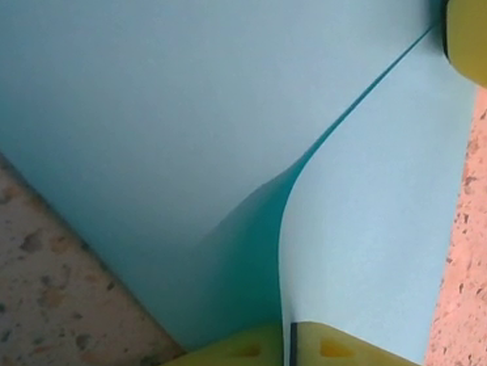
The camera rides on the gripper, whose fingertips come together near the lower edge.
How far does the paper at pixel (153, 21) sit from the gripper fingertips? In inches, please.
Approx. 2.4 in.
